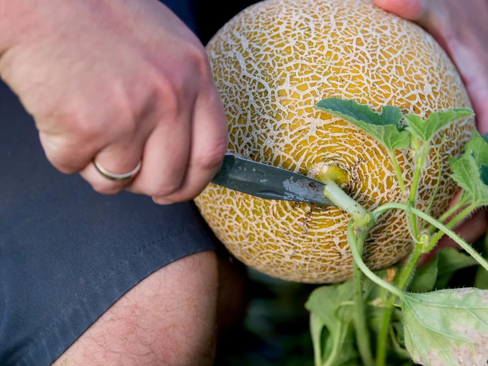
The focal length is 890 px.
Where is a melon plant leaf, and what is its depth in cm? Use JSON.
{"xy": [464, 330], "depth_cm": 48.7}
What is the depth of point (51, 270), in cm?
59.4
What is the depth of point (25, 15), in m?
0.47
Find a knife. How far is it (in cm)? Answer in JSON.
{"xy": [268, 181], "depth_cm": 53.1}
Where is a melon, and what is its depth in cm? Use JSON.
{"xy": [313, 138], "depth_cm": 55.2}
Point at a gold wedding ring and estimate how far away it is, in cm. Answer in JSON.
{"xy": [116, 175], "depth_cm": 49.4}
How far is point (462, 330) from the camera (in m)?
0.49
